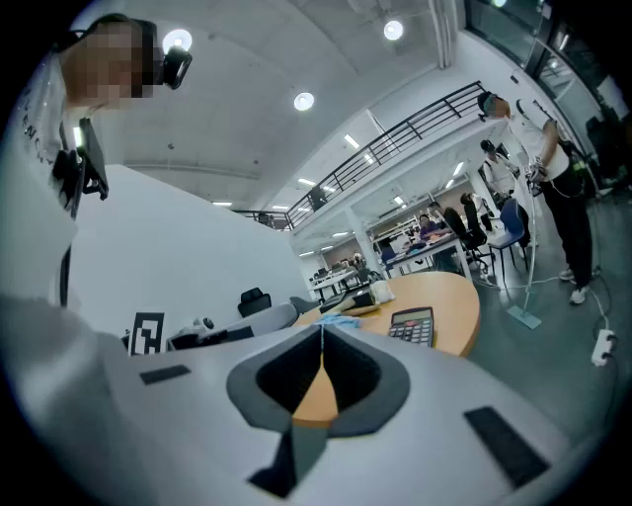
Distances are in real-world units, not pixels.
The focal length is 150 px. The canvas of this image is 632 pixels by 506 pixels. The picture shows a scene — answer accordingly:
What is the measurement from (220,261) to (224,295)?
494 millimetres

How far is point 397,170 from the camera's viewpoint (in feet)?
9.732

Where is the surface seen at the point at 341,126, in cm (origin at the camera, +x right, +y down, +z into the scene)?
(60.3, -355.5, 348.6)

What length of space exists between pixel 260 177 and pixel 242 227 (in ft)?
10.248

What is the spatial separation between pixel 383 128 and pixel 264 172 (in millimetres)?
3841

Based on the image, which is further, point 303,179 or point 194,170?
point 303,179

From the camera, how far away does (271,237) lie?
288.3cm

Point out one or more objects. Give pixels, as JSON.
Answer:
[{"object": "calculator", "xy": [415, 325]}]

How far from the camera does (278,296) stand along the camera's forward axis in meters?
2.551

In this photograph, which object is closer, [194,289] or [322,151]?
[194,289]

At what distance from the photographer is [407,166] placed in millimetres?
2803

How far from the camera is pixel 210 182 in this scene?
151.53 inches

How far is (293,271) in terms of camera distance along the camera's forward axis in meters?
3.060

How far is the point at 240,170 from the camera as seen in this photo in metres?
4.076

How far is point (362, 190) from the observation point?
140.82 inches

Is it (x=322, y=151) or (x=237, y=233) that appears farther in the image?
(x=322, y=151)

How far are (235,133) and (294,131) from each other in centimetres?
163.9

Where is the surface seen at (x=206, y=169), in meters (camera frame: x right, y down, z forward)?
(-3.335, -2.434, 3.439)
